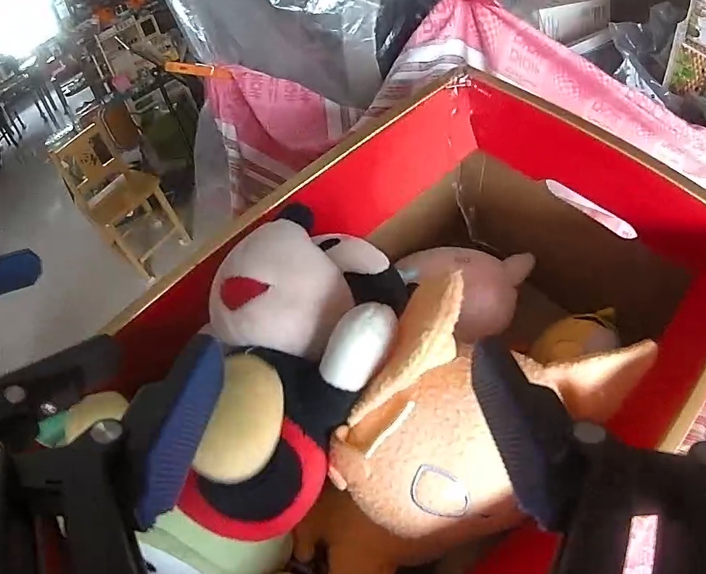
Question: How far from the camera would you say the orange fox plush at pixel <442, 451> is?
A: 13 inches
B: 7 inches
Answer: B

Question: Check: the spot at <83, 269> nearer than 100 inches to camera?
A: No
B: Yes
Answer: B

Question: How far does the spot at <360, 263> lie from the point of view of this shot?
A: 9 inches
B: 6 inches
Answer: A

